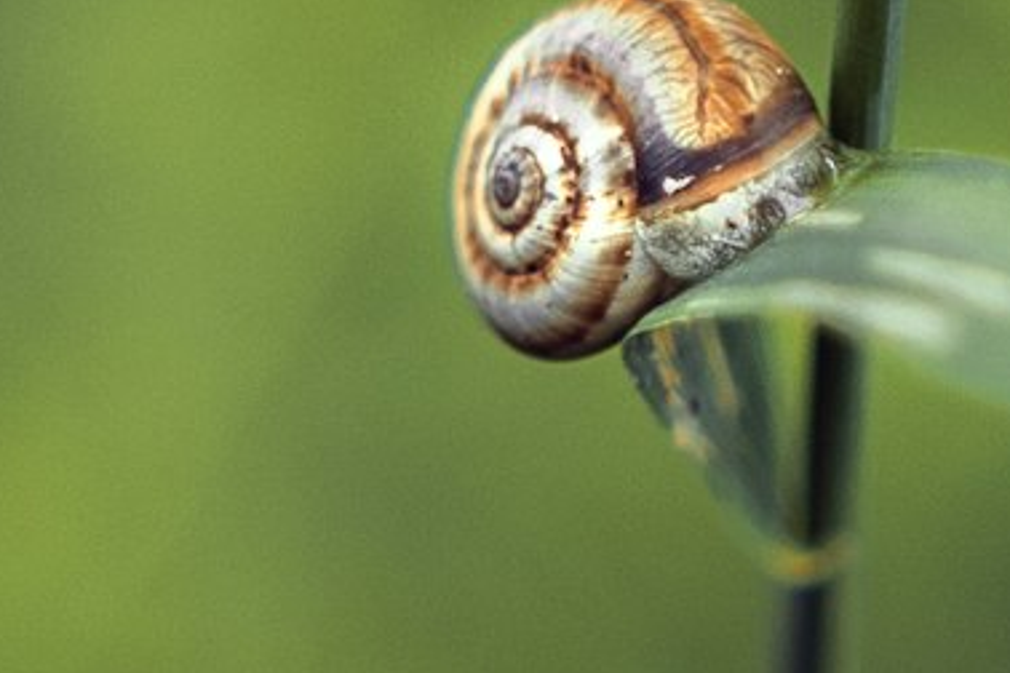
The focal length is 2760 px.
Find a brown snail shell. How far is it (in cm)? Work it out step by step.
Location: (629, 161)
Opposite edges: (471, 295), (770, 41)
Size in the image = √((770 − 471)² + (295 − 41)²) = 392 px
True size ≈ 1.5 cm
Distance from the camera = focal length × true size ÷ size in the image = 2760 × 1.5 ÷ 392 = 10.6 cm
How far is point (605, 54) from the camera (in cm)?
10.4
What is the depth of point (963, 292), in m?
0.070
